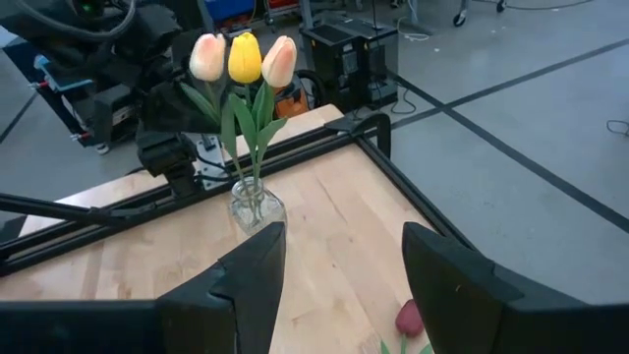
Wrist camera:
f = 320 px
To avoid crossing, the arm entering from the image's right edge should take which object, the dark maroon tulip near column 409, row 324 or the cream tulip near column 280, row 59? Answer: the dark maroon tulip
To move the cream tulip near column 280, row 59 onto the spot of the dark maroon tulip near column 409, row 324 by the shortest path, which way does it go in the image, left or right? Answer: right
